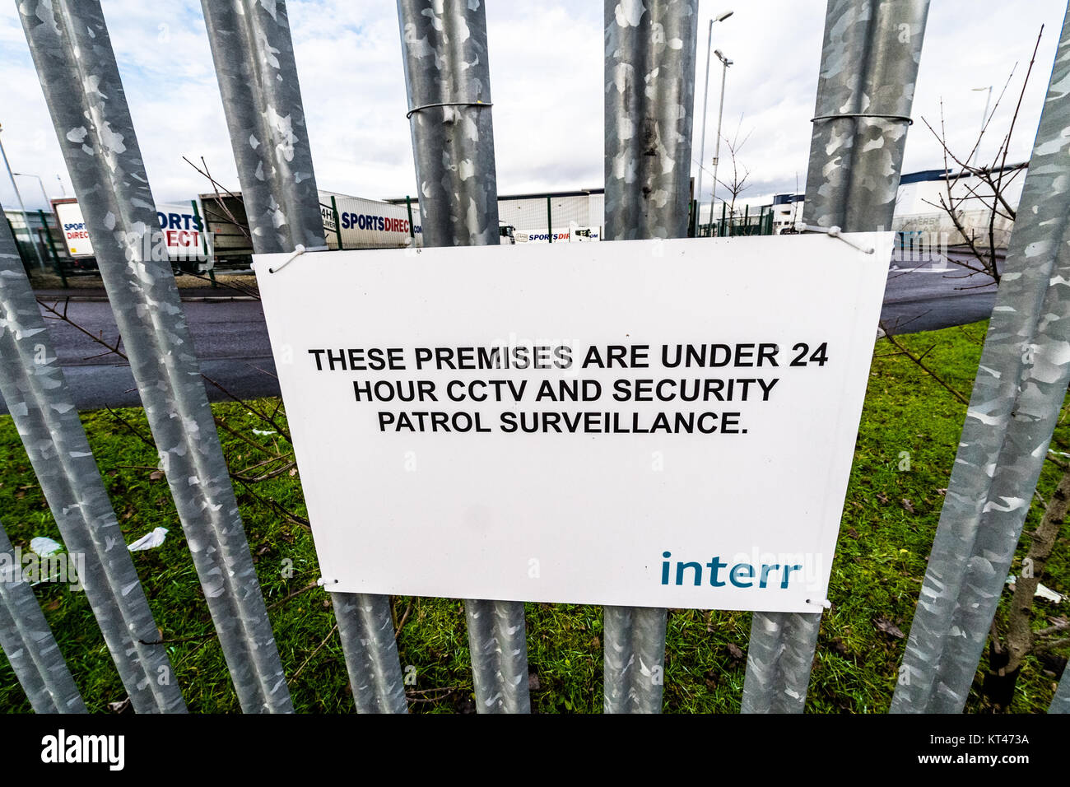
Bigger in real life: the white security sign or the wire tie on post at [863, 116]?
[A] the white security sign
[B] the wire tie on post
A
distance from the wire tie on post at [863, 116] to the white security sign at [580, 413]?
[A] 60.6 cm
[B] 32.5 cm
B
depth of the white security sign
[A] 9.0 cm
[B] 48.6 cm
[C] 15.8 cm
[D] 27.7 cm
B
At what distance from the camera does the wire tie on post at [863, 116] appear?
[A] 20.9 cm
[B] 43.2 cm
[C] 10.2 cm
B
